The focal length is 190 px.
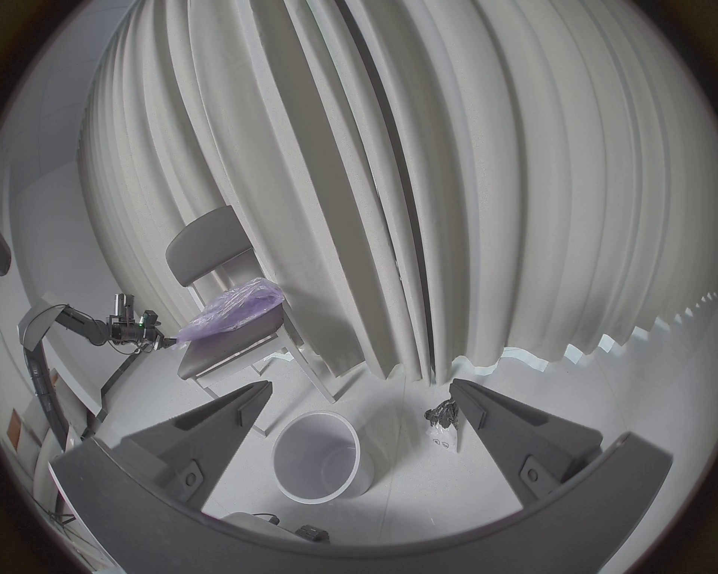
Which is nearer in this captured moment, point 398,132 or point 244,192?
point 398,132

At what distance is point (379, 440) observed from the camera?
52.7cm

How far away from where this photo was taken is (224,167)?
38.7cm

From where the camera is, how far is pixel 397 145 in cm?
32.6

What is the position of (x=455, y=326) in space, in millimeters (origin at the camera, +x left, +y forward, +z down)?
(-309, 574, 125)

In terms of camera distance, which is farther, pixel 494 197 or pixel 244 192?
pixel 244 192

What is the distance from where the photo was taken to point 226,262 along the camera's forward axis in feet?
2.29

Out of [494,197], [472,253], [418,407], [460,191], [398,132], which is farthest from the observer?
[418,407]

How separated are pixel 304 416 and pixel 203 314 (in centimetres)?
48.2

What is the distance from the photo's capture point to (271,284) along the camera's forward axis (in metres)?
0.55

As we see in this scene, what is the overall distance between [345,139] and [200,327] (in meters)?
0.65

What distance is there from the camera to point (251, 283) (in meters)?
0.54

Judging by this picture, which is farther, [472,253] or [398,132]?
[472,253]

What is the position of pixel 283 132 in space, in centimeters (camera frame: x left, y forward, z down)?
(17.7, 35.6, -35.9)

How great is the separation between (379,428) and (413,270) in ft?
1.77

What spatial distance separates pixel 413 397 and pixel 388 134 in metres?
0.77

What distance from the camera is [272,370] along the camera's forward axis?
3.089 feet

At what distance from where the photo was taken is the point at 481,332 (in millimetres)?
546

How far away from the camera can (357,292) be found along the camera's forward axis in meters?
0.53

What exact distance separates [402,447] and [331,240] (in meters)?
0.64

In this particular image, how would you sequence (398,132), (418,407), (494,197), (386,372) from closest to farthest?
1. (398,132)
2. (494,197)
3. (418,407)
4. (386,372)

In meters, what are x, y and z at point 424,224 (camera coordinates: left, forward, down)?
(-0.127, 0.354, -0.122)

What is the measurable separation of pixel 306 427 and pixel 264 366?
2.220 ft
